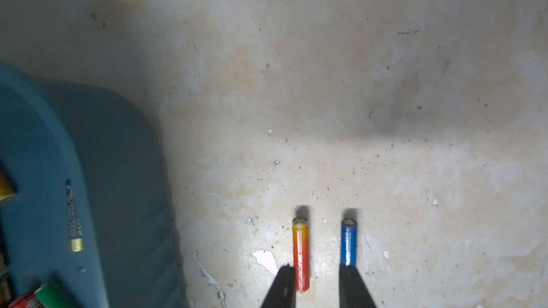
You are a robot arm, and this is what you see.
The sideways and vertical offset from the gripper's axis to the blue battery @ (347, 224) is 25 mm right and 26 mm down.
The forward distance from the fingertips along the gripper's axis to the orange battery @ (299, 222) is 54 mm.
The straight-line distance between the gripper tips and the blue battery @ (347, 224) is 65 mm.
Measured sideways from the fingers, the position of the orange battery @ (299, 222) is 4 mm left.
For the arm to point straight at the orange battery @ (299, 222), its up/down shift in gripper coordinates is 25 mm down.
